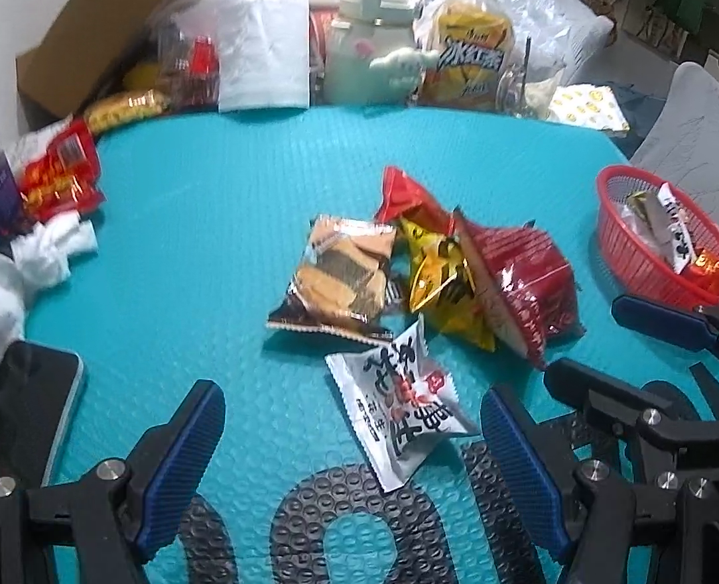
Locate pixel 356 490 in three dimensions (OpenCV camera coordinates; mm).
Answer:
(-1, 96, 180)

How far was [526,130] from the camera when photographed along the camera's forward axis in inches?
16.77

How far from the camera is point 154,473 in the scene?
73mm

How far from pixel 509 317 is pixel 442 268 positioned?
0.049 meters

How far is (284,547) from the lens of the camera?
6.20 inches

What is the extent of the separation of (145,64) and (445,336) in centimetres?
45.7

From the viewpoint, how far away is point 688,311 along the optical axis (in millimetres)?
150

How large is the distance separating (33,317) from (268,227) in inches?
7.14

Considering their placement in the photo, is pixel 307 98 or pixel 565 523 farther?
pixel 307 98

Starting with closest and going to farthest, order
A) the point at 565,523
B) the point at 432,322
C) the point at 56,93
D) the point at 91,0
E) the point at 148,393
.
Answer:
the point at 565,523 < the point at 148,393 < the point at 432,322 < the point at 91,0 < the point at 56,93

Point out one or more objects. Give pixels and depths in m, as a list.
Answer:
- white packet (399, 406): 0.186 m
- yellow packet (444, 282): 0.224 m
- dark red bag (524, 277): 0.217 m
- phone (25, 415): 0.160 m
- brown cracker packet (341, 277): 0.238 m
- red basket (625, 235): 0.258 m

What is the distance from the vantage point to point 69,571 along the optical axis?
0.398 ft

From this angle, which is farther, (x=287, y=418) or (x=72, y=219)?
(x=72, y=219)

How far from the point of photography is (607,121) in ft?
1.623

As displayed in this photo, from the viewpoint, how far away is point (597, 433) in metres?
0.210

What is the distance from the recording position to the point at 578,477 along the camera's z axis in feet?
0.239

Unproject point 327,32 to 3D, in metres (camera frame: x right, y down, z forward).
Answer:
(-0.033, -0.279, 0.374)

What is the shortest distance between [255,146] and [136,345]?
8.27 inches
